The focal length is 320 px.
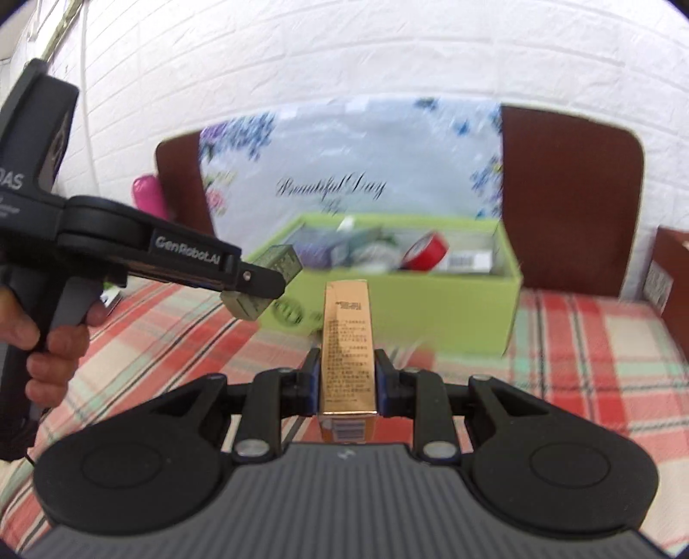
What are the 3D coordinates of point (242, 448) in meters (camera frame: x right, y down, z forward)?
(-0.021, 0.034, 0.056)

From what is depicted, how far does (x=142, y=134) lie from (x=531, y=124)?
747 millimetres

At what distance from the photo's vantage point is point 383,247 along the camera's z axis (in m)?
0.34

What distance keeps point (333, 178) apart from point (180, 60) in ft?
1.37

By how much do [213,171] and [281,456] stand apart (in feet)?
1.79

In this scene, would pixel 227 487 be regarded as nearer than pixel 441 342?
Yes

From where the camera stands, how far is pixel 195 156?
1.682 ft

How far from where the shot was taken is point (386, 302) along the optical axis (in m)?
0.29

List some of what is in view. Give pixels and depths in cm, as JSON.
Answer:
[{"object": "gold carton", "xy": [348, 343], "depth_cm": 12.7}]

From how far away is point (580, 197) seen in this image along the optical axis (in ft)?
1.04

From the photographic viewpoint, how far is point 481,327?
0.907 ft

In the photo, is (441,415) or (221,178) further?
(221,178)

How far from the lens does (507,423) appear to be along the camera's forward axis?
0.206 feet

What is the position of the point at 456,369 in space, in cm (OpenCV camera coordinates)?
(10.6, 8.6, 28.5)

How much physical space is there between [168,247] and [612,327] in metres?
0.43

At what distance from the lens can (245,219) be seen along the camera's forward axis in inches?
20.75

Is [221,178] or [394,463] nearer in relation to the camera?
[394,463]

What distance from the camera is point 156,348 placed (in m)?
0.35
